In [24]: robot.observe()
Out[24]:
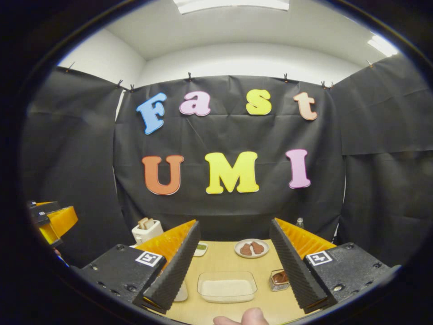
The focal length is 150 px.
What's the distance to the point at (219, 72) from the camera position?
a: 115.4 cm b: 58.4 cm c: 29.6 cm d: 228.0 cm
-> a: 115.4 cm
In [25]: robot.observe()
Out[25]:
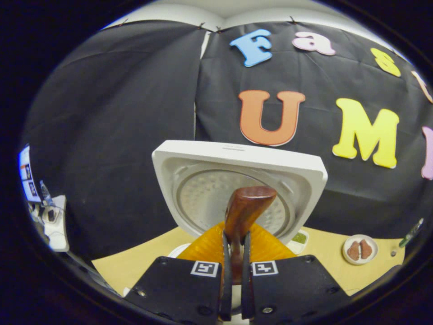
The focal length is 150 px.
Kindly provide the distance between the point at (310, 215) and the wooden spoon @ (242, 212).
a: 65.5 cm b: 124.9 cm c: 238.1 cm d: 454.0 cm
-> a: 65.5 cm
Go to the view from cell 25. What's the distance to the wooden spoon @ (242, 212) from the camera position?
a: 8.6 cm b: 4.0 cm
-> a: 8.6 cm
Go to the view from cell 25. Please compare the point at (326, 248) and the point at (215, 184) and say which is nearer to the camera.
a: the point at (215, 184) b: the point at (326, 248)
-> a: the point at (215, 184)
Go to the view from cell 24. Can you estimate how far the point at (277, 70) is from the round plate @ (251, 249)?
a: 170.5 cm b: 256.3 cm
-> a: 170.5 cm
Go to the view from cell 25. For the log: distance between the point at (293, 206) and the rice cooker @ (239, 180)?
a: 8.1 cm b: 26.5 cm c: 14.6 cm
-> a: 8.1 cm
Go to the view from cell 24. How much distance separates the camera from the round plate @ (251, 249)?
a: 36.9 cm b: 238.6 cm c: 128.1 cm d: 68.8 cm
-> d: 68.8 cm
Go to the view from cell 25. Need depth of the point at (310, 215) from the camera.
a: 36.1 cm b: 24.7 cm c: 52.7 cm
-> c: 52.7 cm
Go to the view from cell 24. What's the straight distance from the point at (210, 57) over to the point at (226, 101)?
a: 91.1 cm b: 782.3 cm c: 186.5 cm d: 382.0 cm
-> a: 91.1 cm
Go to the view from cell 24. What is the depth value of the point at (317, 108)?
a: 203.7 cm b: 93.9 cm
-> b: 93.9 cm
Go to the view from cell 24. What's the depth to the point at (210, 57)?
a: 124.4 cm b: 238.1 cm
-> a: 124.4 cm
